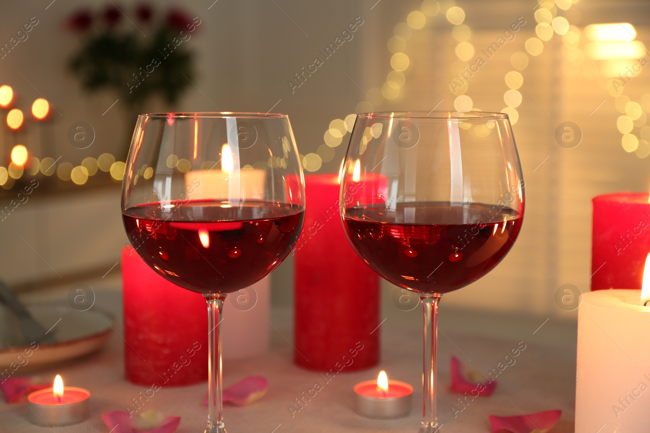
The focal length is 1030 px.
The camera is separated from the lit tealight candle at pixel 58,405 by 653mm.
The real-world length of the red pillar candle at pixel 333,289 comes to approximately 149mm.
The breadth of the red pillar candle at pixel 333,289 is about 63mm.
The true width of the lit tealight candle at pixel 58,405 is 37mm.
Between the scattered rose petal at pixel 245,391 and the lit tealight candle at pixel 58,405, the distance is 125mm.
